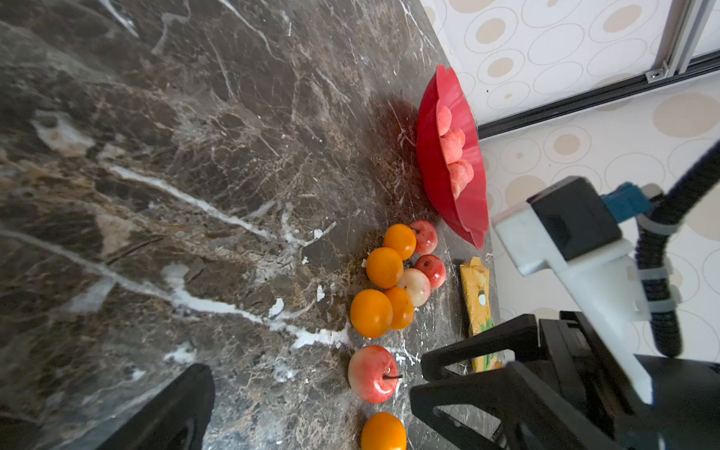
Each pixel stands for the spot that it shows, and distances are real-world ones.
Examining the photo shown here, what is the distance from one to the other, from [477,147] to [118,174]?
52.1 cm

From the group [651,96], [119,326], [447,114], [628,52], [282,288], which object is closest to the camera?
[119,326]

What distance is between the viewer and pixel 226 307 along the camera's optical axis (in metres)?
0.15

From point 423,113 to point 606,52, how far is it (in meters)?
0.62

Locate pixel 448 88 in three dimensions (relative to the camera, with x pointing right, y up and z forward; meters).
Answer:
(0.139, 0.202, 0.455)

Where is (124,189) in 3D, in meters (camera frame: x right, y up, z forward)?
(-0.096, 0.014, 0.116)

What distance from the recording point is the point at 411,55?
1.462 ft

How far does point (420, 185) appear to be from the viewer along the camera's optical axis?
1.312ft

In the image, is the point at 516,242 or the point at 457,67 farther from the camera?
the point at 457,67

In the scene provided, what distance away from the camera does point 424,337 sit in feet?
1.13

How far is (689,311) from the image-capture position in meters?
0.62

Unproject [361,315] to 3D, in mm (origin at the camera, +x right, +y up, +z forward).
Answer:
(1, -61, 214)

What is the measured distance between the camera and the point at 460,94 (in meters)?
0.47

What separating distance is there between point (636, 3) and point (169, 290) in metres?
0.90

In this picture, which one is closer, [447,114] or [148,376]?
[148,376]

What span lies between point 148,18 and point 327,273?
0.17m

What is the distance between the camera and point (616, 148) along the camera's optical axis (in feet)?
2.43

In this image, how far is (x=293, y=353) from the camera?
0.18 meters

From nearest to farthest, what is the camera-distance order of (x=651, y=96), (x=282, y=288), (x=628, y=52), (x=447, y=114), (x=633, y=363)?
1. (x=633, y=363)
2. (x=282, y=288)
3. (x=447, y=114)
4. (x=628, y=52)
5. (x=651, y=96)

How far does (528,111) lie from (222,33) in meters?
0.91

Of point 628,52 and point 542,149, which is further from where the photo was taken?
point 542,149

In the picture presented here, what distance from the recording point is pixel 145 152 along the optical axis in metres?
0.12

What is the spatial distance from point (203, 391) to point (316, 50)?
23.7 centimetres
